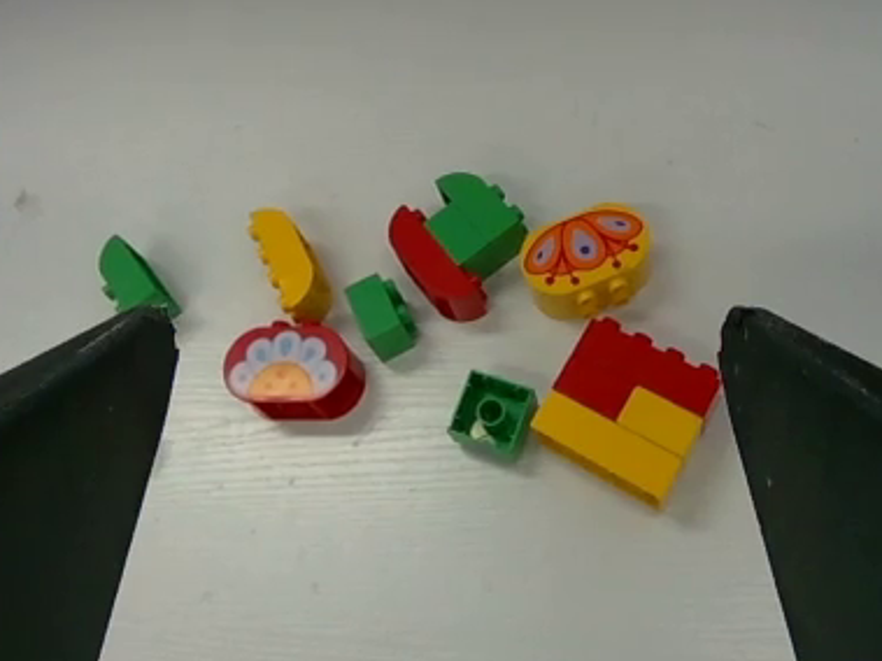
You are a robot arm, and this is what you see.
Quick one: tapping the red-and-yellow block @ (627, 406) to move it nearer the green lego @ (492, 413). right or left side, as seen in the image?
Right
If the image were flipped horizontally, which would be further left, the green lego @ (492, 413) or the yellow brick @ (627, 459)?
The yellow brick
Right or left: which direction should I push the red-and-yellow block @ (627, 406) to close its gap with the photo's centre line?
Left
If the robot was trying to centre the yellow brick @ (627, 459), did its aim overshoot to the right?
No
